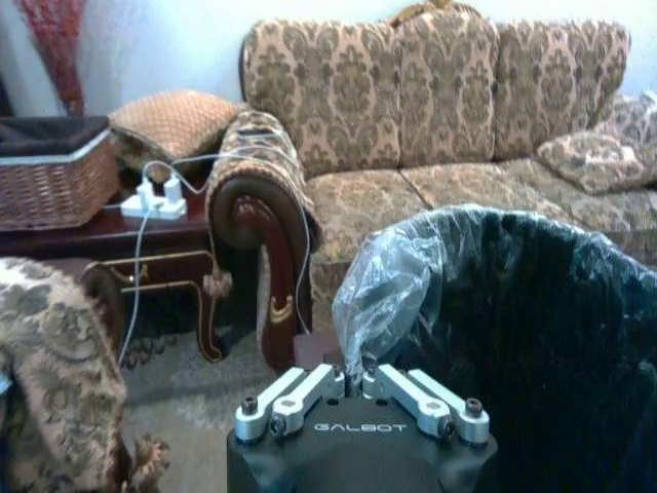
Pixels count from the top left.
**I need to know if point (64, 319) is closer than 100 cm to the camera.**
yes

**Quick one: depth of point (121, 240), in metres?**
It's roughly 1.112 m from the lens.

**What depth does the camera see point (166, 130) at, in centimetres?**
Roughly 130.7 cm.

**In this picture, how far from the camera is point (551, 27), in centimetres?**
170.8 cm or so.

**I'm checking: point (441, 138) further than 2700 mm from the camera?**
no

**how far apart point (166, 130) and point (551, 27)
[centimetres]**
Straight line: 189.7 cm.

